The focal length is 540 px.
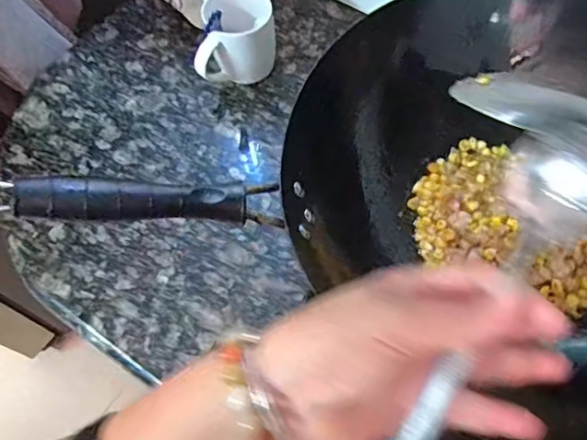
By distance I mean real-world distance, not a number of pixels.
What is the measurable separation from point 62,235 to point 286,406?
48.1 cm

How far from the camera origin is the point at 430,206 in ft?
1.670

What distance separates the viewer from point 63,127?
69.3 centimetres

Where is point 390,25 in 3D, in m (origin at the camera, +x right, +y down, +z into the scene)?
(0.088, -0.176, 0.482)

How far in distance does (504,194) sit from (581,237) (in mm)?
79

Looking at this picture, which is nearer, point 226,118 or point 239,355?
point 239,355

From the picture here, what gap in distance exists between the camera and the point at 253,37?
0.664 m

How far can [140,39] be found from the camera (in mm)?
758

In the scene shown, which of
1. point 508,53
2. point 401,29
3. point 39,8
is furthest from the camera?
point 39,8

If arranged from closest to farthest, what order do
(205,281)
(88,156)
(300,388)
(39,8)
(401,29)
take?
(300,388)
(401,29)
(205,281)
(88,156)
(39,8)

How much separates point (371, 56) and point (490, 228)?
0.193 metres

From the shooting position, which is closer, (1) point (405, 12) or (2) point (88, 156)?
(1) point (405, 12)

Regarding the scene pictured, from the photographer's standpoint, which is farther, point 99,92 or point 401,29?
point 99,92

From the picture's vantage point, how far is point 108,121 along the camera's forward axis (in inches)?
27.39

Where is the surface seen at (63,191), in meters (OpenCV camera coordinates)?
(-0.144, -0.018, 0.350)

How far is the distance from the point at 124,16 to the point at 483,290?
706 millimetres

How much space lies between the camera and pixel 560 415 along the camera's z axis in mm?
477

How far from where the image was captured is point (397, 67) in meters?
0.489

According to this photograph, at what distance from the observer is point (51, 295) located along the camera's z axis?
23.58 inches

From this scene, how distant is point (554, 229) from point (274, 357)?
1.191 feet

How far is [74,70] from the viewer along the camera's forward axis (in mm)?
739

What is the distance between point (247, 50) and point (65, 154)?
0.831 feet

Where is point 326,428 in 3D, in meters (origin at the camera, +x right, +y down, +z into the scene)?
(0.014, 0.088, 0.224)
